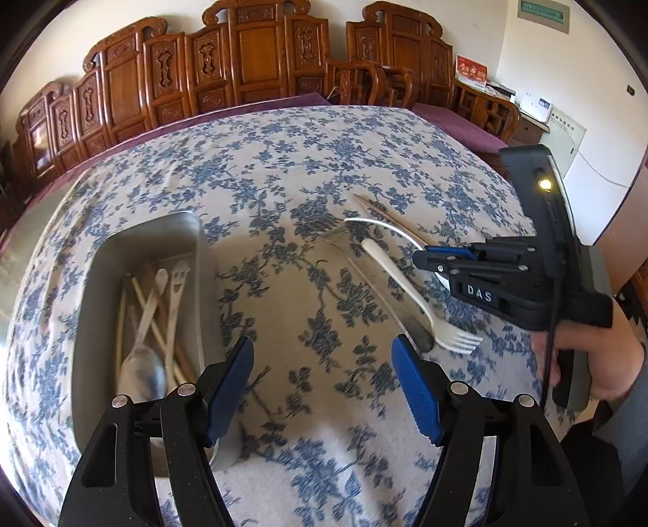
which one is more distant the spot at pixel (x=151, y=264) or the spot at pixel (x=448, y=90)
spot at pixel (x=448, y=90)

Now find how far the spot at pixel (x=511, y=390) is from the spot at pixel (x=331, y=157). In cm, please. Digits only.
38.8

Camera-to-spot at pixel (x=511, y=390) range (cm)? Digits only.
15.9

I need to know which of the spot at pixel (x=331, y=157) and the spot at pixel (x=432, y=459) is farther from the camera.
spot at pixel (x=331, y=157)

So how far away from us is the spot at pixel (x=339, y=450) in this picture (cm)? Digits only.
14.0

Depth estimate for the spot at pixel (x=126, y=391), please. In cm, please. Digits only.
13.2

